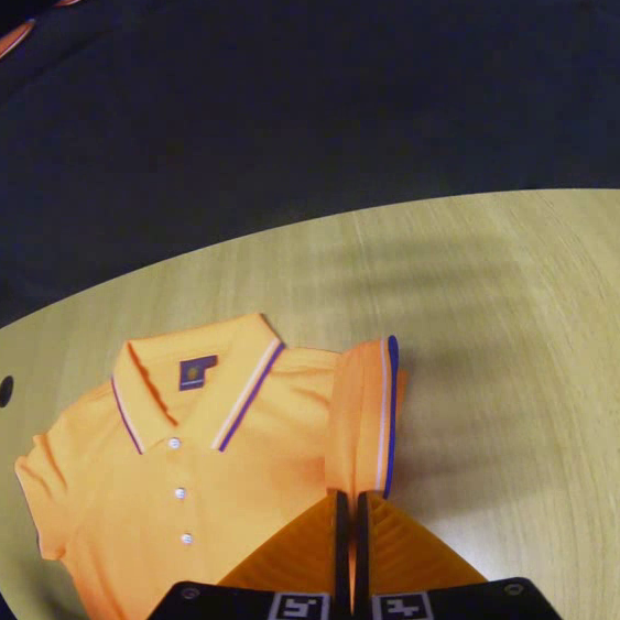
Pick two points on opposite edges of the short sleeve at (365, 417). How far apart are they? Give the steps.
Physical size ≈ 3.2 cm
Edges: (329, 413), (396, 422)
Size in the image = √((396 − 329)² + (422 − 413)²) = 68 px
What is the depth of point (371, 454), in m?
0.149
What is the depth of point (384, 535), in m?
0.105
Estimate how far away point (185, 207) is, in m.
0.299
